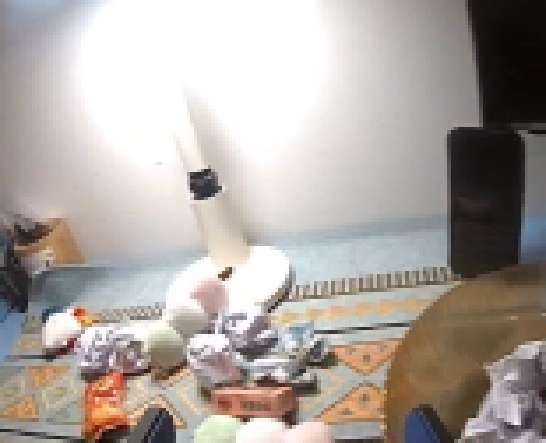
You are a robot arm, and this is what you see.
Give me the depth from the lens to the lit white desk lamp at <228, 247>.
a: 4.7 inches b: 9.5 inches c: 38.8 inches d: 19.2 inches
d: 19.2 inches
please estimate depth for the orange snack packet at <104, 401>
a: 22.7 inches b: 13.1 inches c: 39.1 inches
b: 13.1 inches
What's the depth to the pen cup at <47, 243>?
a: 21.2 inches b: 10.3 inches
a: 21.2 inches
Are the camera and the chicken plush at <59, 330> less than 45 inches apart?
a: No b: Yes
b: Yes
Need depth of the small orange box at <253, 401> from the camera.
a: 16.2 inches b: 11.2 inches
b: 11.2 inches
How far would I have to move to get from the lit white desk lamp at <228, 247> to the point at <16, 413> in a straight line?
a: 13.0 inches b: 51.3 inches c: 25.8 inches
a: 13.0 inches
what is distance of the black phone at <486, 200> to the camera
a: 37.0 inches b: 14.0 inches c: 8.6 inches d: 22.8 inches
b: 14.0 inches
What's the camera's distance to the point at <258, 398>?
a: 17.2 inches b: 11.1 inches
b: 11.1 inches
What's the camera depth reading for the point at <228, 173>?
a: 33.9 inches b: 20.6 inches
b: 20.6 inches
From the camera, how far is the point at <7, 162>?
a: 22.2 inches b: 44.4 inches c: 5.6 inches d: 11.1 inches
a: 22.2 inches
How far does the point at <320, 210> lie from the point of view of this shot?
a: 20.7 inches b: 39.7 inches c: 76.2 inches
a: 20.7 inches
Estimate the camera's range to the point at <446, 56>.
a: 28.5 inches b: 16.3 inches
b: 16.3 inches
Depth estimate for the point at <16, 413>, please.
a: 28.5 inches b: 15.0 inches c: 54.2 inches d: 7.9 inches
b: 15.0 inches
